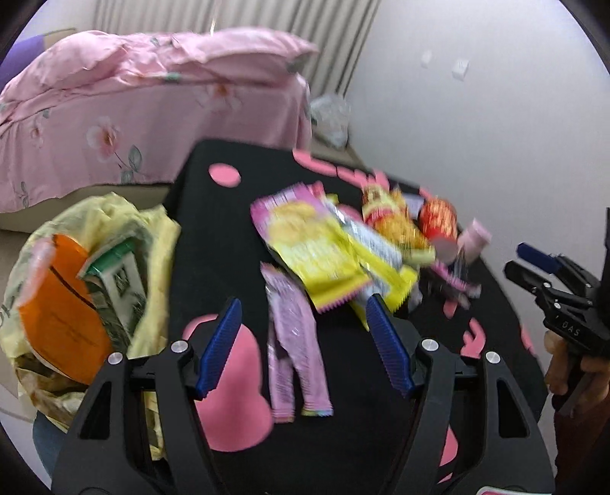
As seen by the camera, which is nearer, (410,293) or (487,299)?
(410,293)

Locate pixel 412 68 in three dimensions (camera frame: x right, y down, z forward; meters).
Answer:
(0.668, -1.060, 1.004)

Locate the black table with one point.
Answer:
(229, 213)

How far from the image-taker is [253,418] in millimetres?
106

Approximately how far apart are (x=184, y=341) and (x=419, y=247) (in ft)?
0.647

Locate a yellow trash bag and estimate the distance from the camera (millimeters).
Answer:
[114,213], 189 millimeters

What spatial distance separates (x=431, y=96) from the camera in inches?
35.69

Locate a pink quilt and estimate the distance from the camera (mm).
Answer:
(153, 95), 348 mm

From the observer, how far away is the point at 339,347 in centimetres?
16.1

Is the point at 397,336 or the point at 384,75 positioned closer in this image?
the point at 397,336

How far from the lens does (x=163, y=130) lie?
41.3 centimetres

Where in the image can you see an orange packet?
(57, 305)

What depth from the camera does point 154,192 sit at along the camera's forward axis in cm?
52.0

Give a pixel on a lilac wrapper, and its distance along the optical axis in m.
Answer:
(294,343), 0.131 m

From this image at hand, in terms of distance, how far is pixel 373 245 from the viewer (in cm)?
19.4

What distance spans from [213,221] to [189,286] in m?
0.074

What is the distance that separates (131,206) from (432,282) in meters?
0.362

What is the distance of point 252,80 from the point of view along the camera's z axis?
0.384 m

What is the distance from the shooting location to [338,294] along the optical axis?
162 millimetres

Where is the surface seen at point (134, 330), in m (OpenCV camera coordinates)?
(-0.164, 0.085, 0.173)

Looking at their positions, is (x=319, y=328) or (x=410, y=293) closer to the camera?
(x=319, y=328)

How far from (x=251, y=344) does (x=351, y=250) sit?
105 millimetres

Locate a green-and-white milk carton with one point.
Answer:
(118,289)
